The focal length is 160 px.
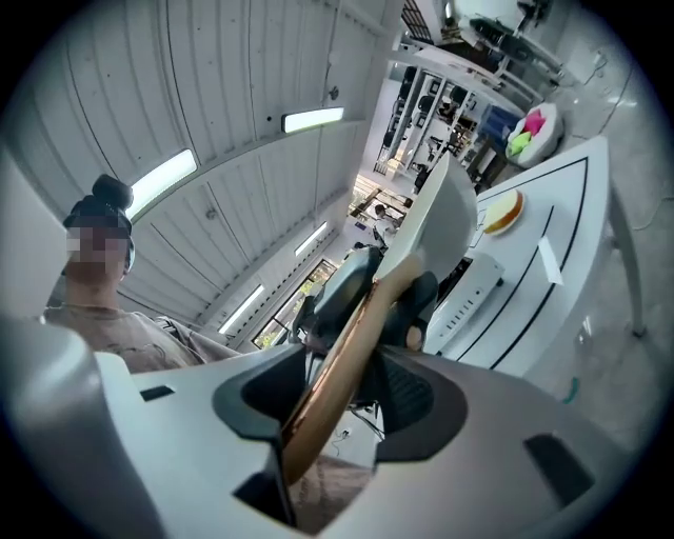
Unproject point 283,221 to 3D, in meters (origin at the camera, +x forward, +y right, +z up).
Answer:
(2.958, -1.028, 0.887)

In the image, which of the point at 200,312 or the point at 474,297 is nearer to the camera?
the point at 474,297

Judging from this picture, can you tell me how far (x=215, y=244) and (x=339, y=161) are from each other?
3050mm

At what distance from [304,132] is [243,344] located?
4.631 m

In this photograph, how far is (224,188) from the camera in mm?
1527

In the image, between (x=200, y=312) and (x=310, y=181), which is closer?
(x=200, y=312)

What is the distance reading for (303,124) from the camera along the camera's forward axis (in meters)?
1.470

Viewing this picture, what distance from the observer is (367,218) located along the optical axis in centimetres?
448.0

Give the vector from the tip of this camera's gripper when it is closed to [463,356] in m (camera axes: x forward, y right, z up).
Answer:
(0.130, 0.255, -0.121)

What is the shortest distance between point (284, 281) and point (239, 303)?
4.578ft

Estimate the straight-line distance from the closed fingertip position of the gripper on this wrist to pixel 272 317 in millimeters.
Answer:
4330

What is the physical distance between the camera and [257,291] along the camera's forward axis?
2.755m

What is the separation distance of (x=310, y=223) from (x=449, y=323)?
3549mm

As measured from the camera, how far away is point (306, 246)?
4014 millimetres

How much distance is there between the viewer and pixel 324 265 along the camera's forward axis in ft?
14.709

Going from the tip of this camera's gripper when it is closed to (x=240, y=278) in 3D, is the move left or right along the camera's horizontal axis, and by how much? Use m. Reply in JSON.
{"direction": "left", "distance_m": 1.735}

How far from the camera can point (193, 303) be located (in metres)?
1.925

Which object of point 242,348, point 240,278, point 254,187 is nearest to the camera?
point 254,187

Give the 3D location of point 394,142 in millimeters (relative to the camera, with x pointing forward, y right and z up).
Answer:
(2470, 1098, 2362)

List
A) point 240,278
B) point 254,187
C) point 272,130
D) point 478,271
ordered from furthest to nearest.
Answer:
point 240,278
point 254,187
point 272,130
point 478,271

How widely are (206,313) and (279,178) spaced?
2560 mm

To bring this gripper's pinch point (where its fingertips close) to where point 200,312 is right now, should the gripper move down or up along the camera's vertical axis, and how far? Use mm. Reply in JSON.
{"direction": "down", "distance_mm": 708}

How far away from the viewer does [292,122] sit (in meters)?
1.330

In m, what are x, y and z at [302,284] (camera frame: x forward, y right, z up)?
(4.252, -0.918, -0.486)

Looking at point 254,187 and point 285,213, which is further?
point 285,213

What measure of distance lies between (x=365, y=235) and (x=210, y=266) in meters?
4.037

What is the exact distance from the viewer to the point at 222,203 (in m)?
1.616
